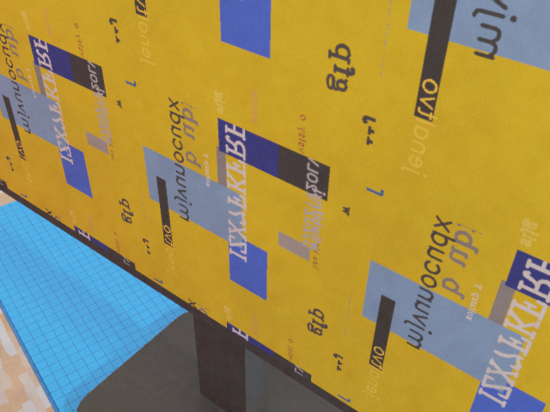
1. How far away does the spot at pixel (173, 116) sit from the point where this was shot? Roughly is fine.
385 mm
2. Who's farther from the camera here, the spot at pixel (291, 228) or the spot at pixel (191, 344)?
the spot at pixel (191, 344)
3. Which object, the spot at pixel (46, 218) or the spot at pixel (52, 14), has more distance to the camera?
the spot at pixel (46, 218)
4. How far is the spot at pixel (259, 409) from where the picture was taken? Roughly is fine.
574 mm
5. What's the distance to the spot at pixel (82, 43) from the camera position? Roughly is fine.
406 mm
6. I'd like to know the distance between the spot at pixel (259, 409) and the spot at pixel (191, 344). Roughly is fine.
102 mm
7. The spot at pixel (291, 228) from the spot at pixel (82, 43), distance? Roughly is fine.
181 mm
